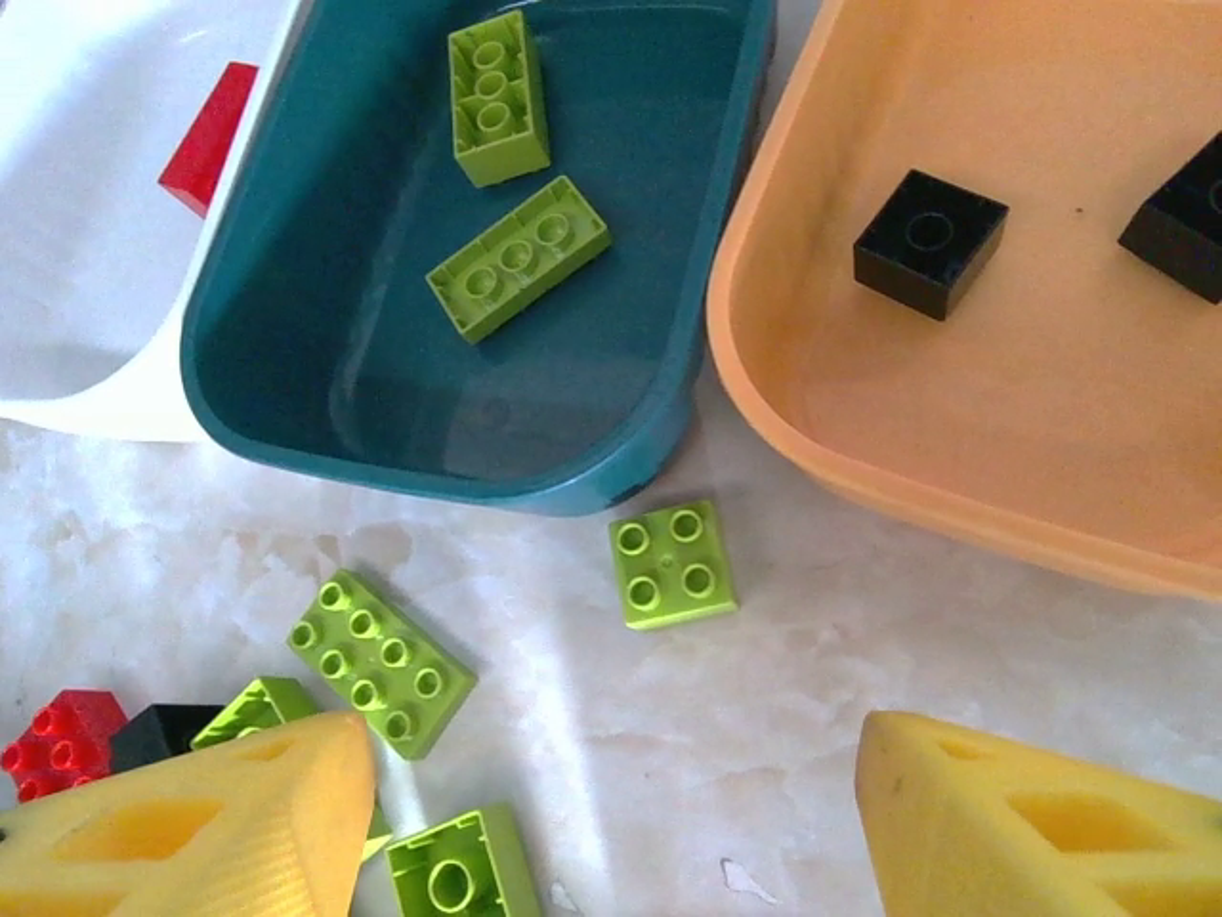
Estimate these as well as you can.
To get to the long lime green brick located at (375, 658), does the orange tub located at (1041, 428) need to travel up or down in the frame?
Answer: Down
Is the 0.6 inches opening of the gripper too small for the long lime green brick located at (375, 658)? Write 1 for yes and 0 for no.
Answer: 1
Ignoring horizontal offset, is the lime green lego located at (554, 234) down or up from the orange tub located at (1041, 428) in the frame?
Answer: Up
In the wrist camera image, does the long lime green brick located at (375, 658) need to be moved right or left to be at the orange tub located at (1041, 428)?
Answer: Right
